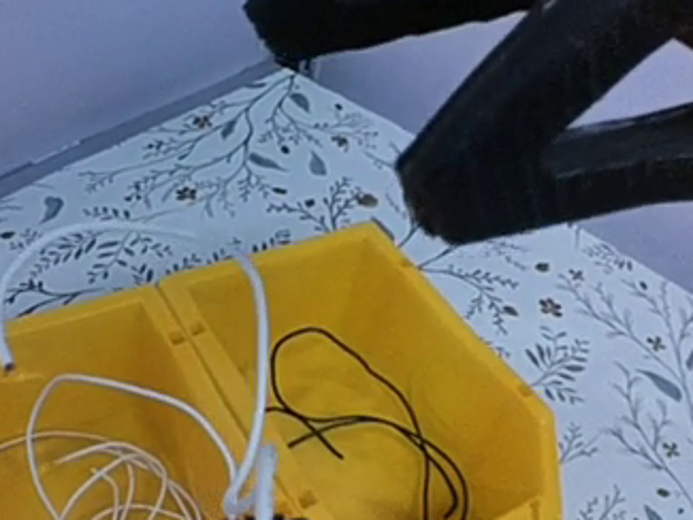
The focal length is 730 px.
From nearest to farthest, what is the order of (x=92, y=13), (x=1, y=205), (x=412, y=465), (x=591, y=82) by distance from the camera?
1. (x=591, y=82)
2. (x=412, y=465)
3. (x=1, y=205)
4. (x=92, y=13)

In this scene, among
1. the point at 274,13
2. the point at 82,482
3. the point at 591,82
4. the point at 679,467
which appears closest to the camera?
the point at 591,82

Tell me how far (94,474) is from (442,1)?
0.887 ft

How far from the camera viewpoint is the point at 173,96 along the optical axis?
23.35 inches

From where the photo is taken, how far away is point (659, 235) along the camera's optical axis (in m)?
0.549

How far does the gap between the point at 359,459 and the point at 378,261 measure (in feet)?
0.327

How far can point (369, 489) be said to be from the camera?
0.344 metres

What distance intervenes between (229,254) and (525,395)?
0.704 feet

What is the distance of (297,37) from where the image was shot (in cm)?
12.5

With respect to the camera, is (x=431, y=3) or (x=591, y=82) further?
(x=431, y=3)

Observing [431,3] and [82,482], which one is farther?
[82,482]

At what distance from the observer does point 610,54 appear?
0.245ft

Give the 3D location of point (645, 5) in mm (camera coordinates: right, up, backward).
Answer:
(33, 27, -71)

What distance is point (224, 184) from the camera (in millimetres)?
500

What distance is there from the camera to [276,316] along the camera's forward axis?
1.188ft

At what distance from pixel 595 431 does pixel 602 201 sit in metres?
0.346

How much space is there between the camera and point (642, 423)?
1.345 ft

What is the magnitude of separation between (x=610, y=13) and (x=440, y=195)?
2.8cm

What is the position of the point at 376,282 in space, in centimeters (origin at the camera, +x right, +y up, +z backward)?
(1.5, -1.1, -36.6)

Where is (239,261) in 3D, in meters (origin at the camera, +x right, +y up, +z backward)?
(-0.049, -0.001, -0.333)

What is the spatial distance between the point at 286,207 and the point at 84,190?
0.139 m

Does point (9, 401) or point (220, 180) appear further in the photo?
point (220, 180)

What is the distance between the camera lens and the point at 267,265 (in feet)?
1.112
